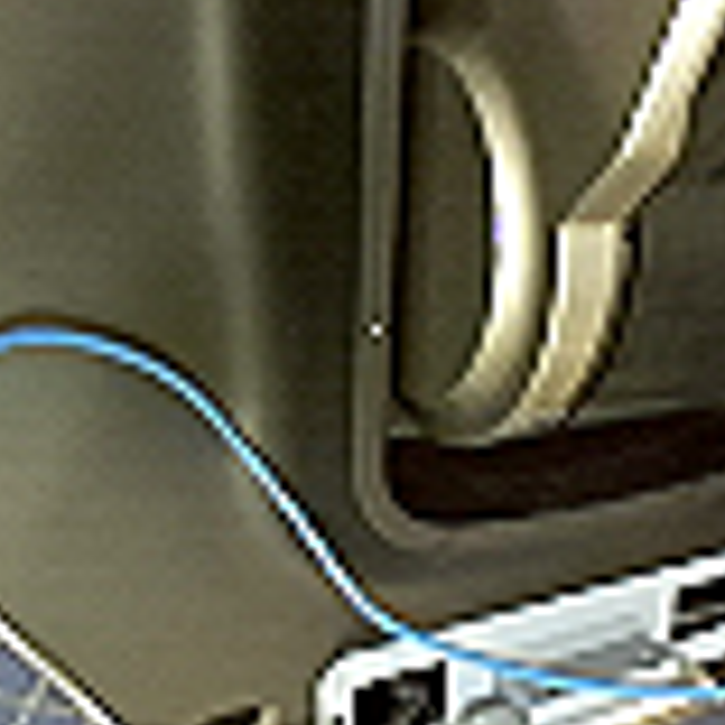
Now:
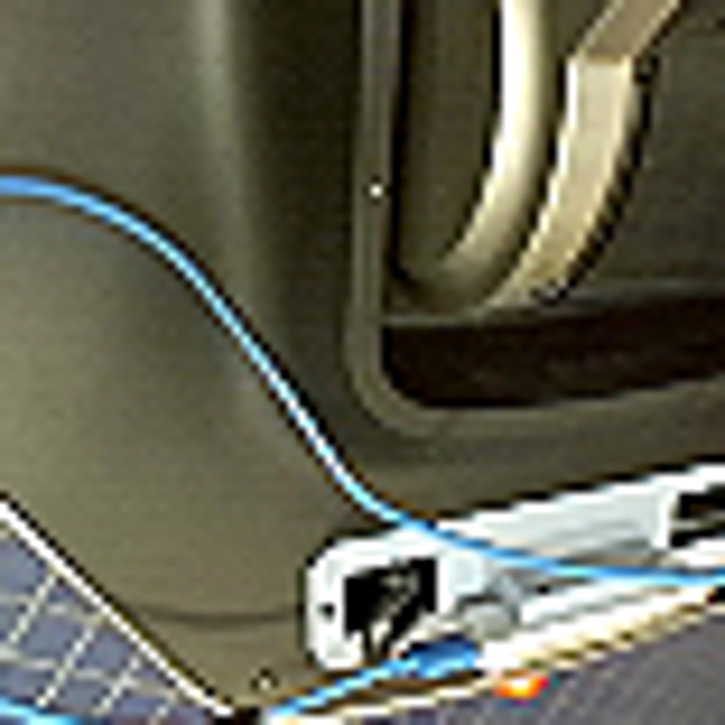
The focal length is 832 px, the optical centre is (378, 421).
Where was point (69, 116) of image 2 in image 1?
[85, 266]
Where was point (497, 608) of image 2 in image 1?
[506, 711]
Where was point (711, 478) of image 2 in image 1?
[707, 571]
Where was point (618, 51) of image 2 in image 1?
[606, 215]
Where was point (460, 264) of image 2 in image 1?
[462, 397]
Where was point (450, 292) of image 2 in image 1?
[454, 422]
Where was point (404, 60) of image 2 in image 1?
[404, 211]
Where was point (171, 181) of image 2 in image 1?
[182, 320]
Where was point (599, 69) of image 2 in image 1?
[589, 232]
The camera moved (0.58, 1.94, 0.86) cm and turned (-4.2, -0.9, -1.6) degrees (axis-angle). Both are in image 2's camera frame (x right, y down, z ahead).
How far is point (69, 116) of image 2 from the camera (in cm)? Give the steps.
Same point in image 1: (85, 266)
Lens distortion: small
With the camera's turn undone = (85, 266) rotated by (4.2, 0.9, 1.6) degrees = (100, 195)
Parallax in y = 195 - 116 = 79 px
Pixels from centre = 195 - 421 = -226 px
Depth = (focal length · move down - pixels from centre · move ahead) / parallax = (832 · 1.94 - (-226) · 0.86) / 79 = (1614.08 - (-194.36)) / 79 = 1808.44 / 79 = 22.9 cm
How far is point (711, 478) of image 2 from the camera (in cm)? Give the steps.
Same point in image 1: (707, 571)
Lens distortion: small
With the camera's turn undone = (707, 571) rotated by (4.2, 0.9, 1.6) degrees = (715, 519)
Parallax in y = 519 - 478 = 41 px
Pixels from centre = 519 - 421 = 98 px
Depth = (focal length · move down - pixels from centre · move ahead) / parallax = (832 · 1.94 - 98 · 0.86) / 41 = (1614.08 - 84.28) / 41 = 1529.8 / 41 = 37.3 cm
